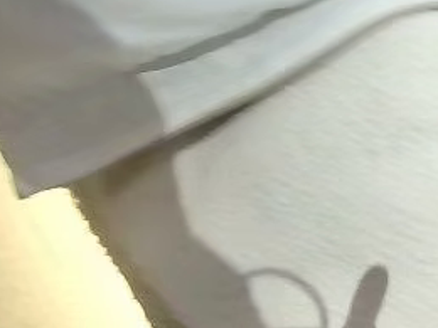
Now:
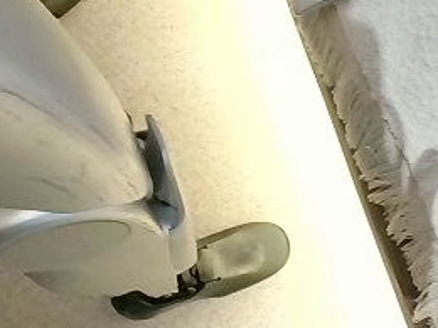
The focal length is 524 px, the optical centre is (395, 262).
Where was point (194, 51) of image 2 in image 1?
[11, 259]
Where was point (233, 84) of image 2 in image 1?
[54, 282]
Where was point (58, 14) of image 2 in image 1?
out of view
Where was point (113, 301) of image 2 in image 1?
out of view
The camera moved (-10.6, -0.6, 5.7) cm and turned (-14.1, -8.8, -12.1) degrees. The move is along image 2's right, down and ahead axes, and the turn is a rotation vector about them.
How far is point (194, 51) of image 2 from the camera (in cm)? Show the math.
In image 1: (11, 259)
Lens distortion: small
Without the rotation = (11, 259) rotated by (14.1, 8.8, 12.1) degrees = (130, 64)
Disparity in x = 130 - 194 = -64 px
Pixels from centre = 130 - 395 = -265 px
Depth = (focal length * move right - pixels from centre * move ahead) / disparity = (524 * (-10.6) - (-265) * 5.7) / (-64) = (-5554.4 - (-1510.5)) / (-64) = -4043.9 / (-64) = 63.2 cm
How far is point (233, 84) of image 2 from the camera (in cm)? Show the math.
In image 1: (54, 282)
Lens distortion: small
Without the rotation = (54, 282) rotated by (14.1, 8.8, 12.1) degrees = (165, 95)
Disparity in x = 165 - 233 = -68 px
Pixels from centre = 165 - 395 = -230 px
Depth = (focal length * move right - pixels from centre * move ahead) / disparity = (524 * (-10.6) - (-230) * 5.7) / (-68) = (-5554.4 - (-1311)) / (-68) = -4243.4 / (-68) = 62.4 cm
